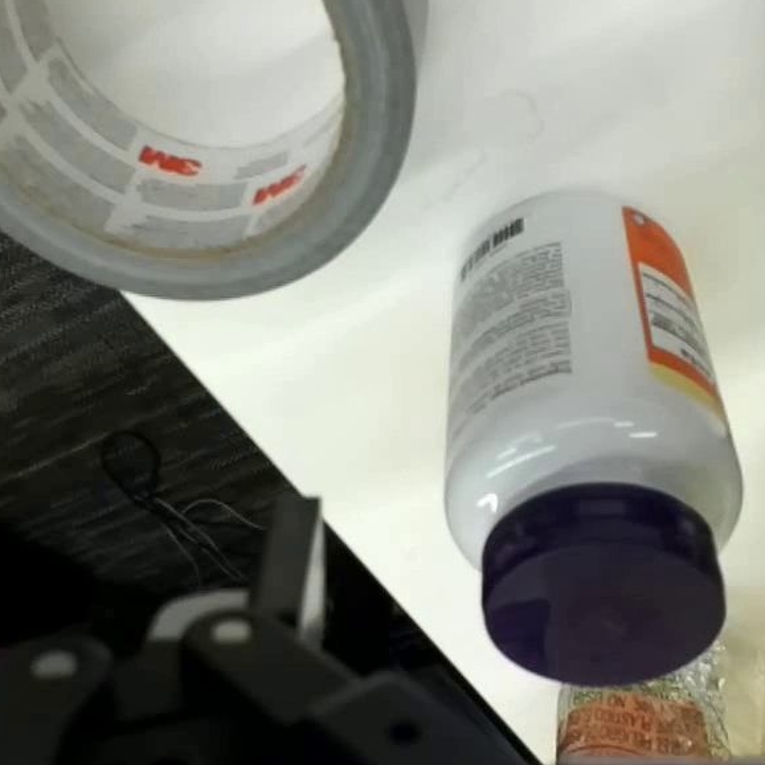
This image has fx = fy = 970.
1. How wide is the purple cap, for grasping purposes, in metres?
Approx. 0.044 metres.
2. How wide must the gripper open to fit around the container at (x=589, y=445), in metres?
Approx. 0.057 metres.
